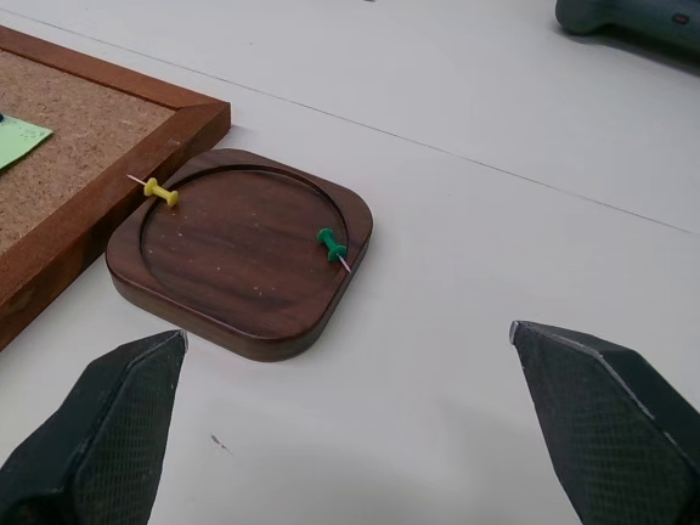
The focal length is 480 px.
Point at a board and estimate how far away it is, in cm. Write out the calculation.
Pixel: (229, 264)
Edges: (147, 201), (341, 295)
Size in pixels = √((341 - 147)² + (295 - 201)²) = 216 px
Real size ≈ 8.7 cm
Depth = focal length × real size / size in pixels = 480 × 8.7 / 216 = 19.3 cm
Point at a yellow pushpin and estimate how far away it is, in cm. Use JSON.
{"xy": [153, 188], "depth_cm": 19.2}
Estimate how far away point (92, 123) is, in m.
0.223
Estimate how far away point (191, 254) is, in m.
0.179
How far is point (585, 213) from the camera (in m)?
0.228
